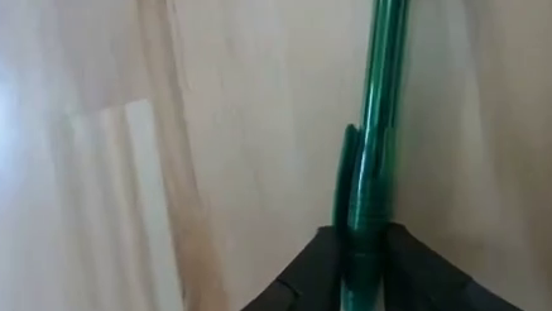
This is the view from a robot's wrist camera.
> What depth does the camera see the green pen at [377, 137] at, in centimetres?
approximately 8.9 cm
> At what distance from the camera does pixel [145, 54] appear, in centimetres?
approximately 11.5 cm
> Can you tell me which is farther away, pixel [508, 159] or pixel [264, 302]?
pixel [508, 159]
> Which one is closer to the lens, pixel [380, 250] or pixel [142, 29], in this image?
pixel [380, 250]
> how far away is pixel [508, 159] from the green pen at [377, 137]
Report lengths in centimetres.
approximately 3.0 cm
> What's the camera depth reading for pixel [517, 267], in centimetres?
approximately 8.5 cm
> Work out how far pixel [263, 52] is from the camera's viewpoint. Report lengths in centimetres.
approximately 10.4 cm
